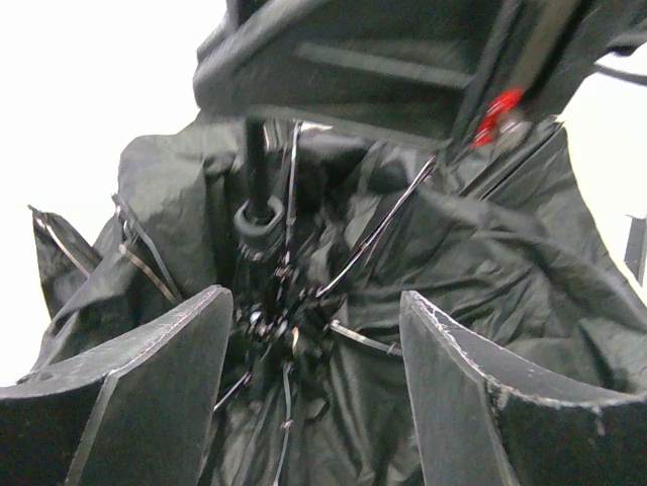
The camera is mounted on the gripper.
How far do you reckon the surface at (368, 66) is from the surface at (73, 429), in inches? Return JSON.
=> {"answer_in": 4.2}
Order the surface at (523, 386) and the surface at (368, 66) by distance to the camera: which is closest? Return JSON.
=> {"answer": "surface at (523, 386)"}
What depth would a depth sensor at the camera report for the surface at (606, 33), in inches? Return JSON.
=> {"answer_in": 3.9}
How far is the surface at (609, 145) from me, looking through this camera, in inches? Return JSON.
=> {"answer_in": 26.1}
Compute the depth of the surface at (372, 105) in camera coordinates. In inches, please. Return JSON.
=> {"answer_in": 5.2}
Find the real distance, not the image one, between the surface at (372, 105) and the surface at (523, 386). In inches, please. Return JSON.
=> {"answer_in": 3.6}
Is the surface at (203, 101) at a shallower depth than the surface at (73, 429)? Return JSON.
=> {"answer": false}
Taking depth into account, what's the distance between the surface at (606, 33) and the surface at (609, 145), in inches? Return JSON.
=> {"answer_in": 27.0}
